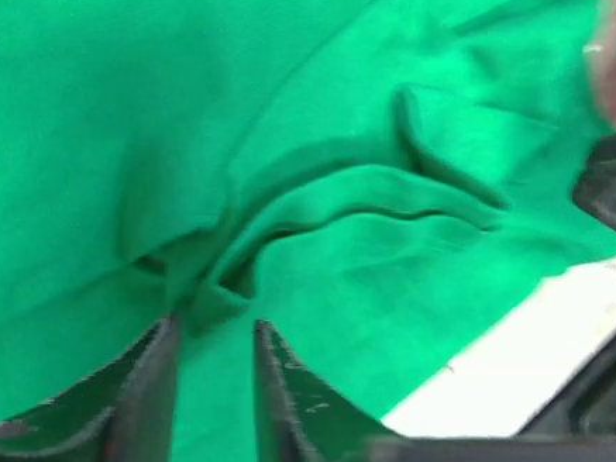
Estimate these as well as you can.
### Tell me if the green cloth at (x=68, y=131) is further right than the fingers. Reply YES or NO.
NO

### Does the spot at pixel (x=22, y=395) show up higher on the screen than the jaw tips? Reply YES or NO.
NO.

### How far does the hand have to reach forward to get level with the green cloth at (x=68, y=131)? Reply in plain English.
Along the gripper's pointing direction, the green cloth at (x=68, y=131) lies ahead of the fingertips by 0.033 m.

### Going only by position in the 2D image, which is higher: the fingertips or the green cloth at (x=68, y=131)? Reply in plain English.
The green cloth at (x=68, y=131) is higher in the 2D image.

